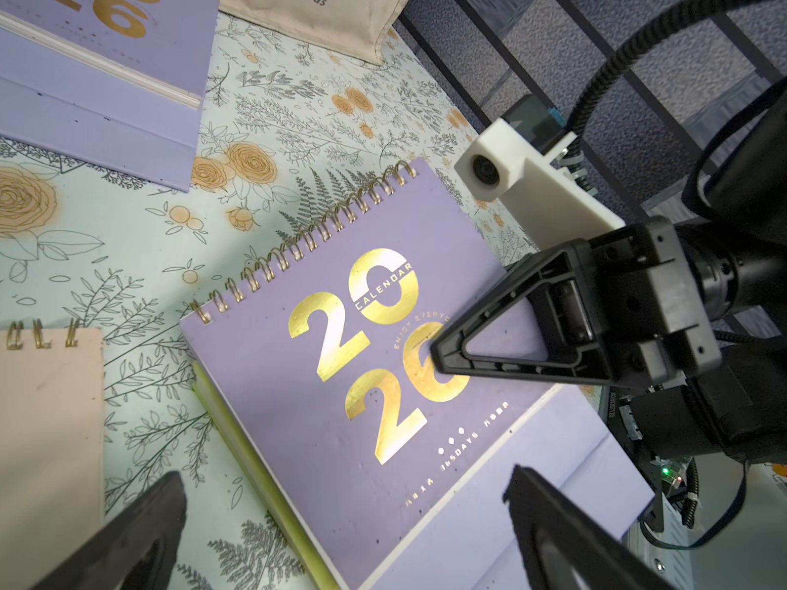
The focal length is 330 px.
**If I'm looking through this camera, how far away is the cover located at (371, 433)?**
Maybe 6.1 in.

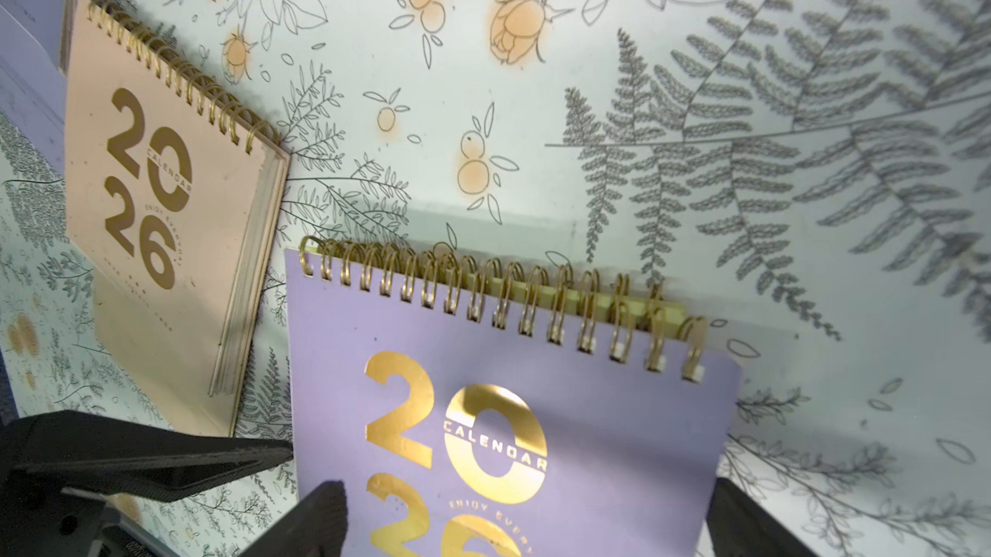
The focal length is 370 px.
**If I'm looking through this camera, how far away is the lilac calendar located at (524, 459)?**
Maybe 4.2 in.

